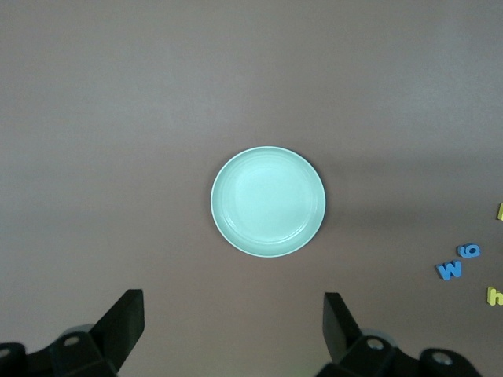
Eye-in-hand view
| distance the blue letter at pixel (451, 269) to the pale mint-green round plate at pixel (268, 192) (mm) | 362 |
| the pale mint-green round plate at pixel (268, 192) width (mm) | 200 |
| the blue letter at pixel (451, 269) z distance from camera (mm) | 551 |
